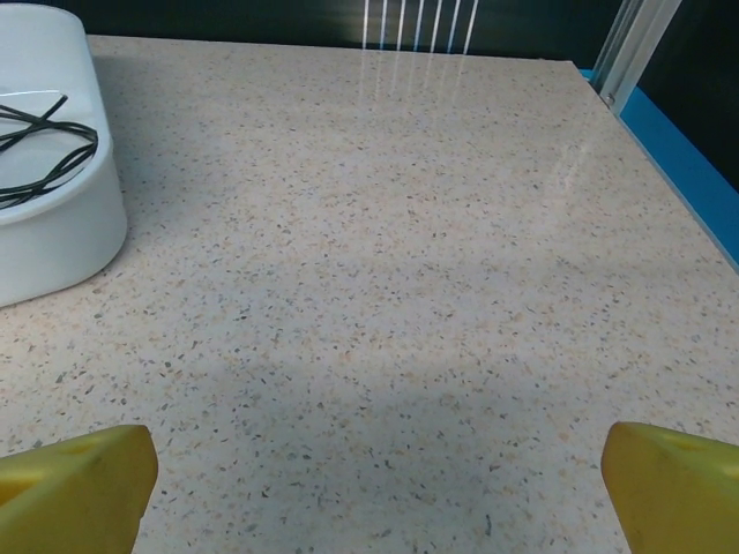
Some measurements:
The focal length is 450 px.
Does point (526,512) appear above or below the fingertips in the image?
below
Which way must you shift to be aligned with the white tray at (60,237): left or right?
left
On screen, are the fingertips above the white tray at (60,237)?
no
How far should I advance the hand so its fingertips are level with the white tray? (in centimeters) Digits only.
12.9
